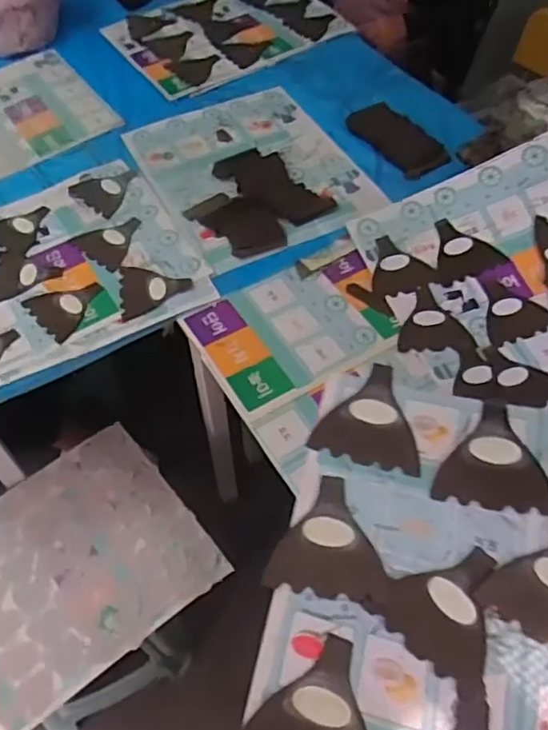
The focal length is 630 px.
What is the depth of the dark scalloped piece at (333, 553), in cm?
62.7
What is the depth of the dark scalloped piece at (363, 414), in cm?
68.3
